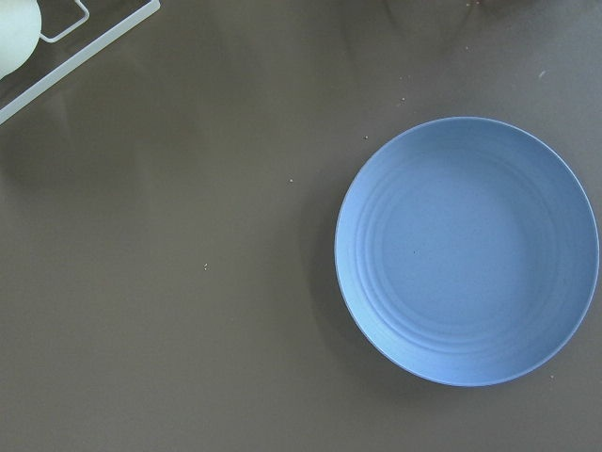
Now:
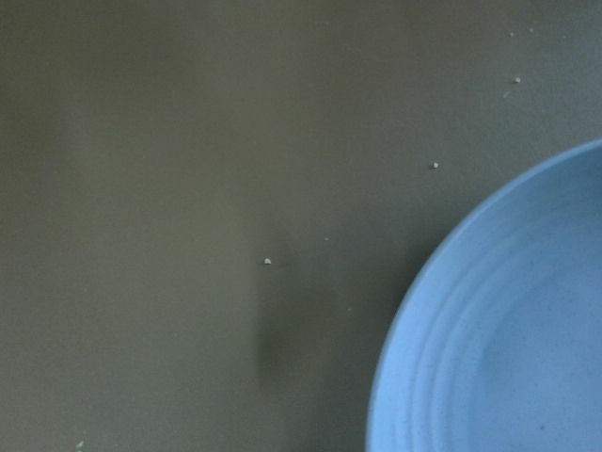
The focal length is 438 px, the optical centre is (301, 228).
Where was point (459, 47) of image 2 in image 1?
[376, 84]
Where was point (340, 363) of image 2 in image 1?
[323, 227]
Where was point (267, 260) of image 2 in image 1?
[290, 180]
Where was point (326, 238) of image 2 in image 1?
[317, 170]
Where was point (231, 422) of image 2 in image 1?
[274, 254]
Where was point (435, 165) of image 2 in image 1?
[366, 137]
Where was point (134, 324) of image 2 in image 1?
[229, 210]
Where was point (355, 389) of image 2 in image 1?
[330, 239]
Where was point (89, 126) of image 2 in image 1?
[207, 119]
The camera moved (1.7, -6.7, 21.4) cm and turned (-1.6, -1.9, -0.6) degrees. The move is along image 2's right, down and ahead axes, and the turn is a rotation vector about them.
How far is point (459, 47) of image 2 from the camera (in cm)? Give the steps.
Same point in image 1: (376, 84)
Lens distortion: small
With the camera's turn undone = (376, 84) rotated by (1.6, 1.9, 0.6) degrees = (393, 70)
Parallax in x = 393 − 459 = -66 px
Pixels from centre = 393 − 301 = 92 px
Depth = (focal length × move right − pixels from centre × move ahead) ÷ parallax = (438 × 1.7 − 92 × 21.4) ÷ (-66) = (744.6 − 1968.8) ÷ (-66) = -1224.2 ÷ (-66) = 18.5 cm
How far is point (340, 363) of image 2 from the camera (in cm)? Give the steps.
Same point in image 1: (323, 227)
Lens distortion: small
With the camera's turn undone = (323, 227) rotated by (1.6, 1.9, 0.6) degrees = (338, 215)
Parallax in y = 215 − 363 = -148 px
Pixels from centre = 215 − 228 = -13 px
Depth = (focal length × move down − pixels from centre × move ahead) ÷ parallax = (438 × (-6.7) − (-13) × 21.4) ÷ (-148) = (-2934.6 − (-278.2)) ÷ (-148) = -2656.4 ÷ (-148) = 17.9 cm
